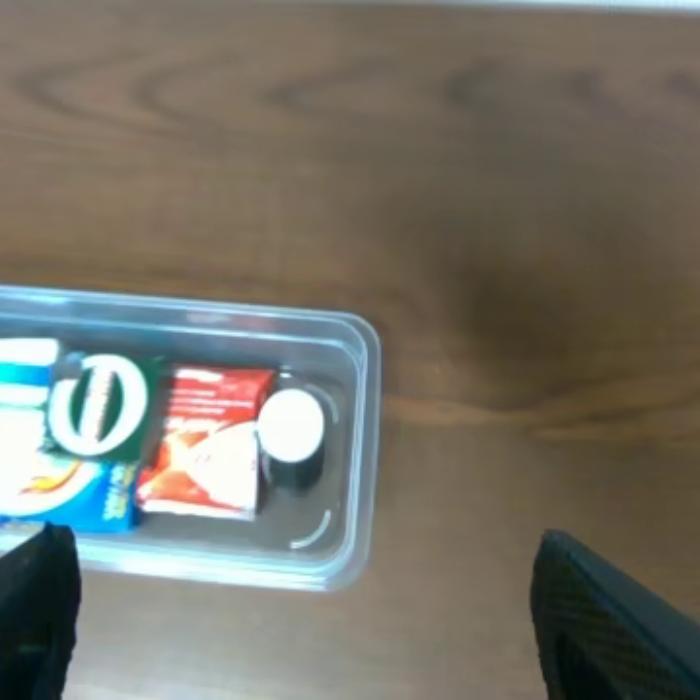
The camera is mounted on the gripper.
Estimate depth: the white cap at x=292, y=415. Report lengths in cm. Roughly is fine.
Answer:
Approximately 29 centimeters.
Would you mind estimating how wide the white cap at x=292, y=415 is? Report lengths in cm. Roughly is fine.
Answer:
Roughly 3 centimeters.
